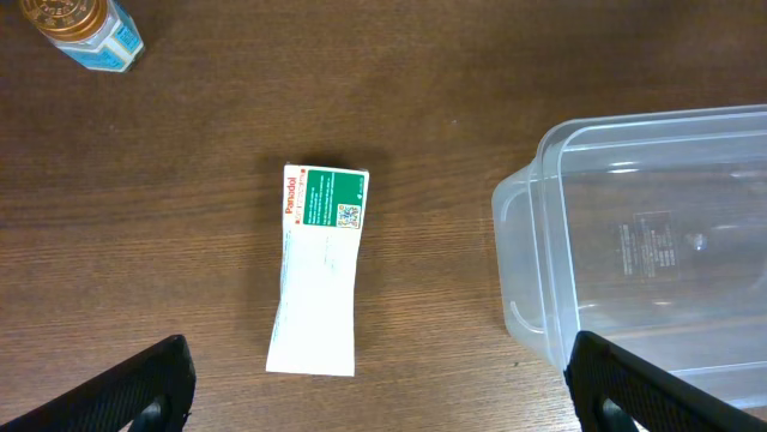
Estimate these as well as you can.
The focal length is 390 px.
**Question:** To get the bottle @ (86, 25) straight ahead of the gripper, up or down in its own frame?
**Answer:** Up.

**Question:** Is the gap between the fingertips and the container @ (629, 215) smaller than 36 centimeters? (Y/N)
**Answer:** Y.

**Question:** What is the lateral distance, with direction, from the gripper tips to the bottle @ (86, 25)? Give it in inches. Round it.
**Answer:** Left by 6 inches.

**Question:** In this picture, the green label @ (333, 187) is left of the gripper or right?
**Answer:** Left.

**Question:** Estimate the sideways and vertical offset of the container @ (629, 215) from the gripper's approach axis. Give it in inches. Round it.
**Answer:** Right by 7 inches, then down by 2 inches.

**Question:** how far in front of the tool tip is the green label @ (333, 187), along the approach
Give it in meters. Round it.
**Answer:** 0.15 meters.

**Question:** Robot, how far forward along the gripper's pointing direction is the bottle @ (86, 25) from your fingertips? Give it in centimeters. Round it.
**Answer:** 17 centimeters.

